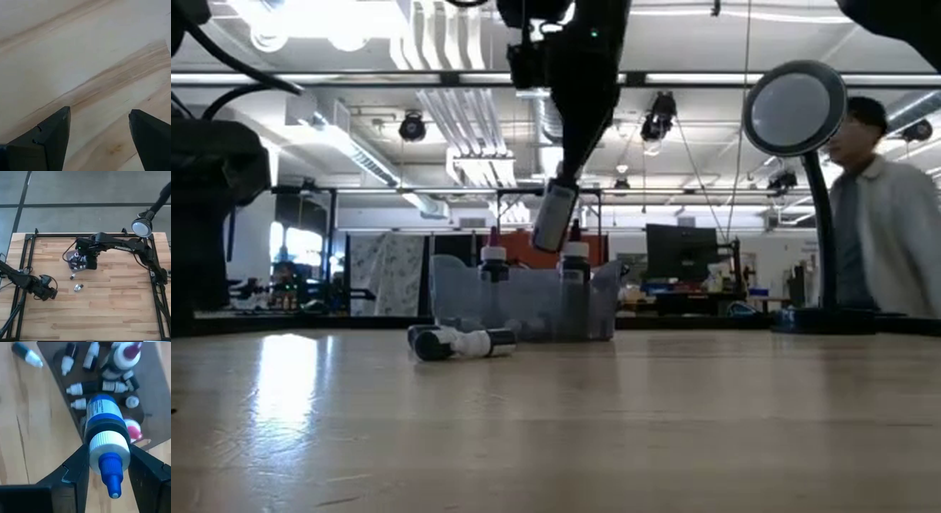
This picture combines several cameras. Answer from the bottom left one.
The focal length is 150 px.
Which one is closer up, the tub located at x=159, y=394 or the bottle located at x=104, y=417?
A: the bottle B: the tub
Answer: A
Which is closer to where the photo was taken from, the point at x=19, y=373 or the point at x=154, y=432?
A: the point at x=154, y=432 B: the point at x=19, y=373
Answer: B
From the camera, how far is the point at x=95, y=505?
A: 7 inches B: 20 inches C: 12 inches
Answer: C
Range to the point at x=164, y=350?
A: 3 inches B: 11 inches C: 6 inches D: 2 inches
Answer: B
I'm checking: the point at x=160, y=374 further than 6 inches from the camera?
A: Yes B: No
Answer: A
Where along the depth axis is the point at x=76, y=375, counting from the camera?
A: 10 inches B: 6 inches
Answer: A
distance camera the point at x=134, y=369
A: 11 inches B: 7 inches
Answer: A
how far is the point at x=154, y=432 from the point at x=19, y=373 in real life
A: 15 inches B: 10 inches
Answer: B
